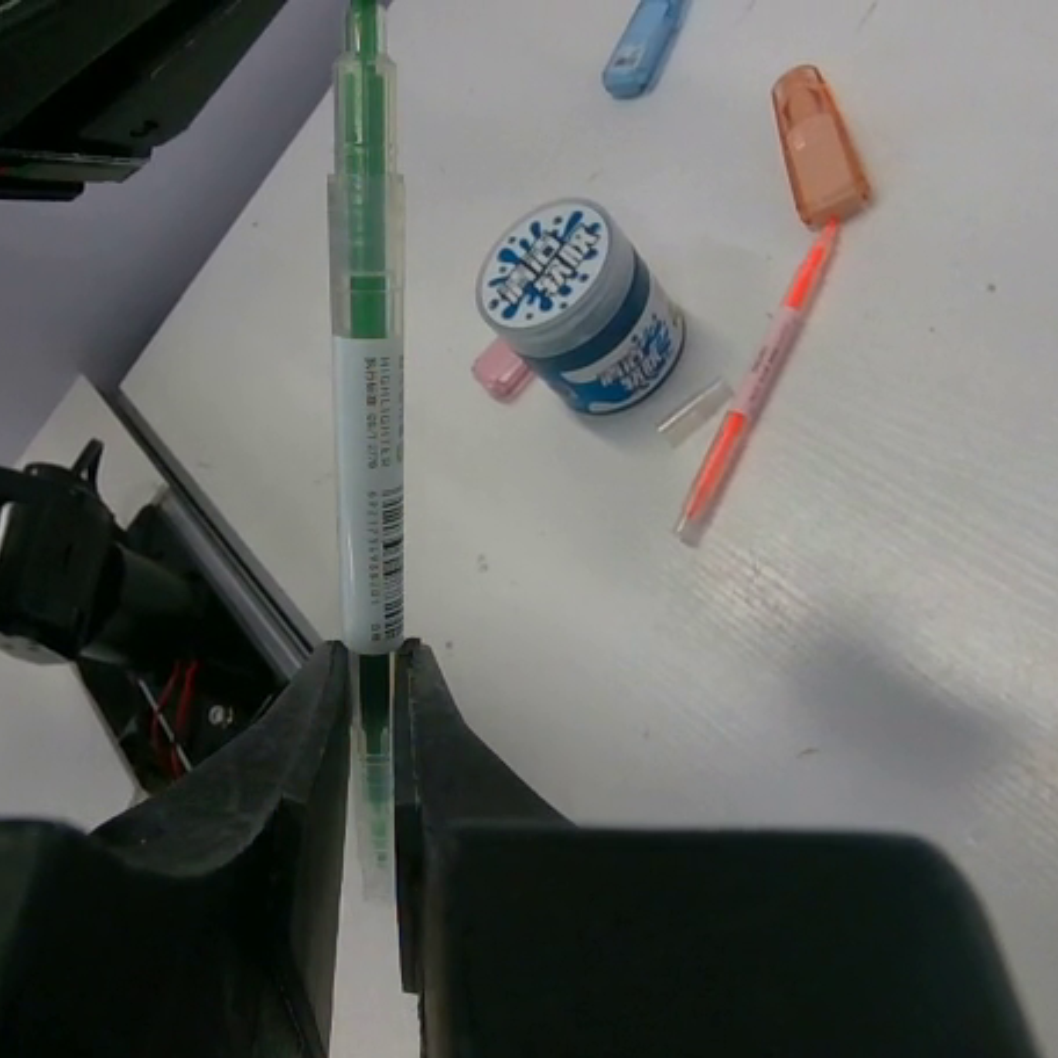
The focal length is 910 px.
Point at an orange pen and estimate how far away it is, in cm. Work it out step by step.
Pixel: (773, 353)
Opposite edges: (682, 539), (837, 219)
Span in the image = √((837 - 682)² + (539 - 219)²) = 356 px
Physical span ≈ 14.6 cm
Depth = focal length × physical span / span in the image = 910 × 14.6 / 356 = 37.3 cm
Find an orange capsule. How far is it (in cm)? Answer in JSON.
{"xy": [824, 172], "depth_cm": 36.7}
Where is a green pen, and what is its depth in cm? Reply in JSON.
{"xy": [367, 191], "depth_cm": 11.5}
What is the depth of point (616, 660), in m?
0.361
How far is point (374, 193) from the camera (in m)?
0.115
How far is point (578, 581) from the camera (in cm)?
38.3
